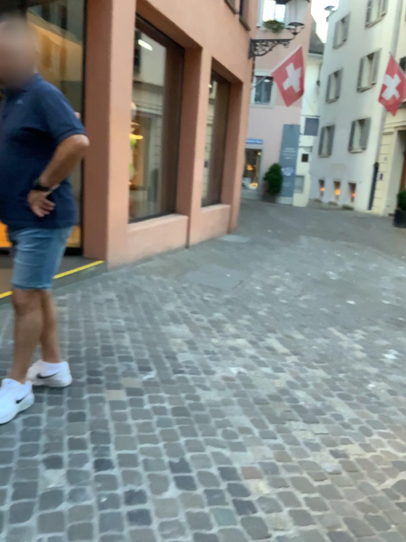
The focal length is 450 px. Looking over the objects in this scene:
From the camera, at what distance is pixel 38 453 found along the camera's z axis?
183 cm

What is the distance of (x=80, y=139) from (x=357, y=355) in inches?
110

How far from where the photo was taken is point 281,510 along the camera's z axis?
5.71 ft

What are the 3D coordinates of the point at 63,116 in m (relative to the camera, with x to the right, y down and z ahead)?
(-0.60, -0.64, 1.96)

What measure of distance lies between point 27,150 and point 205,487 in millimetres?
1617

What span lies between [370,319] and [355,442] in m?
2.50

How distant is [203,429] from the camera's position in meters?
2.20

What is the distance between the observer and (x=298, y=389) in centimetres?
286

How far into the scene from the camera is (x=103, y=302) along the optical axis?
153 inches

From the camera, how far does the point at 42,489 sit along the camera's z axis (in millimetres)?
1631

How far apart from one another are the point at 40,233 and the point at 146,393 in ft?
3.36

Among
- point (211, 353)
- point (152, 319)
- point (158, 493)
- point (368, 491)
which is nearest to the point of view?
point (158, 493)

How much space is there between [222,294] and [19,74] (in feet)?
10.5

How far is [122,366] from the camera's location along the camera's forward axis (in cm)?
274

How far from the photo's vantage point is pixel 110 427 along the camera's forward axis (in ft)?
6.80

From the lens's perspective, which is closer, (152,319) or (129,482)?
(129,482)

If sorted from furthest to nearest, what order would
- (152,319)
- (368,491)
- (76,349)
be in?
(152,319) > (76,349) > (368,491)

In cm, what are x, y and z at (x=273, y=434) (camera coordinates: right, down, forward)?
(36, 85, 228)

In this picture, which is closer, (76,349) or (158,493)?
(158,493)

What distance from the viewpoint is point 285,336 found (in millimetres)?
3859

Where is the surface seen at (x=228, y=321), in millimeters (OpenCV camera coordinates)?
(230, 497, 3963)

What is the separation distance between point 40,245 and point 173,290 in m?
2.60

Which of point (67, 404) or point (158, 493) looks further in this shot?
point (67, 404)
